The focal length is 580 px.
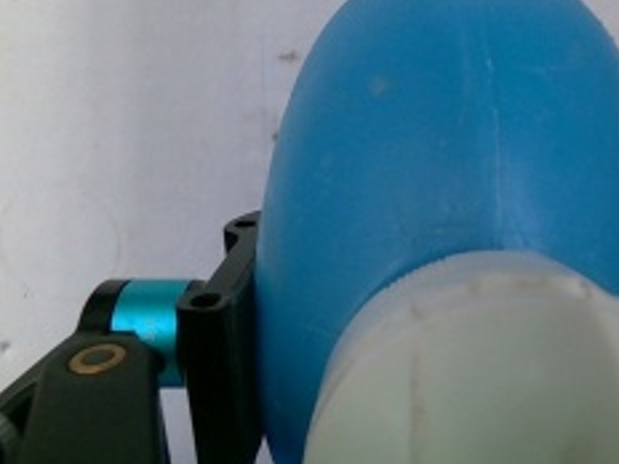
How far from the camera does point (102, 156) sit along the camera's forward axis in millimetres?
246

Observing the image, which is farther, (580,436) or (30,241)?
(30,241)

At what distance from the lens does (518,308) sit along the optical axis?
58 millimetres

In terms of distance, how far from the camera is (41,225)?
0.254 metres

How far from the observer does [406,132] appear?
0.079 meters

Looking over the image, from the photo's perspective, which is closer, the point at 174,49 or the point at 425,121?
the point at 425,121

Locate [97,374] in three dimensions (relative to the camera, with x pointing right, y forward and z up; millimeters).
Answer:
(-26, 77, -18)

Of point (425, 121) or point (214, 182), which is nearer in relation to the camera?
point (425, 121)

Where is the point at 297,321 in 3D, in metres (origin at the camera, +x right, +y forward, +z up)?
(-0.001, 0.083, -0.013)

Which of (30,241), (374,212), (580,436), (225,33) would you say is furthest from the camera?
(30,241)

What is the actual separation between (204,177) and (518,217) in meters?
0.184

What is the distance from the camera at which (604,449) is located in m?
0.050

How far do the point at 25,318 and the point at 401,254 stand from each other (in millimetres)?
231

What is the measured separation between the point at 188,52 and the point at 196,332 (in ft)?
0.571

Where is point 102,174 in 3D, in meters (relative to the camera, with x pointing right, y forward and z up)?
(-0.081, 0.247, 0.023)

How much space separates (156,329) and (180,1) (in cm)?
17.5

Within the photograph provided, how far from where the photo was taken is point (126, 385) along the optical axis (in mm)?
74

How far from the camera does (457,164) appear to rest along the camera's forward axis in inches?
3.00

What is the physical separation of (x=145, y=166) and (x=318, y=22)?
0.295 ft

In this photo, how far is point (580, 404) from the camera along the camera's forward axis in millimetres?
52

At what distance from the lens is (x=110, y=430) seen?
0.217 feet

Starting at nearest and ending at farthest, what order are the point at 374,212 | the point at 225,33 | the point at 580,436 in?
the point at 580,436, the point at 374,212, the point at 225,33
